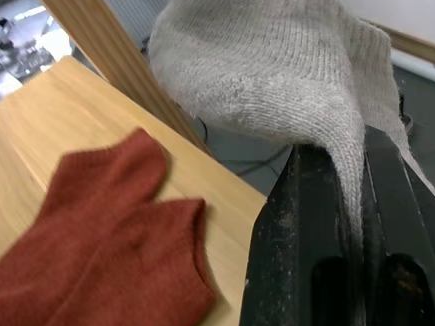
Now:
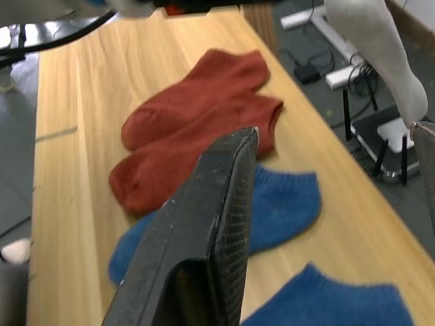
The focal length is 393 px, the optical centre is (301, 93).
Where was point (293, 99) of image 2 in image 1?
[219, 185]
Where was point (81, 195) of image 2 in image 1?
out of view
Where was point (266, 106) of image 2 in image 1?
[179, 218]
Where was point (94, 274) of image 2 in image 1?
out of view
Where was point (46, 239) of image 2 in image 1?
out of view
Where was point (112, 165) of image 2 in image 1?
out of view
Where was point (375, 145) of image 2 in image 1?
hidden
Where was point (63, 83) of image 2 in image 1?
out of view
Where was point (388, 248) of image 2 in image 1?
out of view
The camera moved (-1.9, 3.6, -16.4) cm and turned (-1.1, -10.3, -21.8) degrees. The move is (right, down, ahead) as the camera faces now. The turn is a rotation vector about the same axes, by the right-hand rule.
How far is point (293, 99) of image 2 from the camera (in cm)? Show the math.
In image 1: (219, 185)
Lens distortion: small
With the camera's turn undone = (219, 185) rotated by (1.1, 10.3, 21.8) degrees = (264, 152)
Disparity in y = 152 − 99 = 53 px
Pixels from centre = 152 − 93 = 59 px
Depth = (focal length × move down − pixels from centre × move ahead) / disparity = (393 × 3.6 − 59 × (-16.4)) / 53 = (1414.8 − (-967.6)) / 53 = 2382.4 / 53 = 45.0 cm
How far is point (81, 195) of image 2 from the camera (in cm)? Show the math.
In image 1: out of view, so can't triangulate
Estimated depth ≈ 37.5 cm
